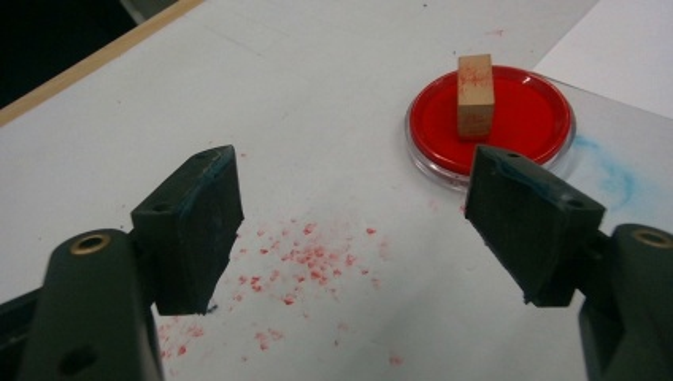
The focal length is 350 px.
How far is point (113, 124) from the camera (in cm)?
27.6
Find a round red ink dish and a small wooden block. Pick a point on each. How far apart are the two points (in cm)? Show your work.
Round red ink dish: at (534, 121), depth ~ 16.7 cm
Small wooden block: at (475, 70), depth ~ 16.1 cm
Difference in the image plane ~ 3.8 cm
Depth difference = 16.7 - 16.1 = 0.6 cm
Straight-line distance = sqrt(difference in the image plane**2 + depth difference**2) = sqrt(3.8**2 + 0.6**2) = 3.8 cm
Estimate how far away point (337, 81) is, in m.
0.241
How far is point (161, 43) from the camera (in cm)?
34.1
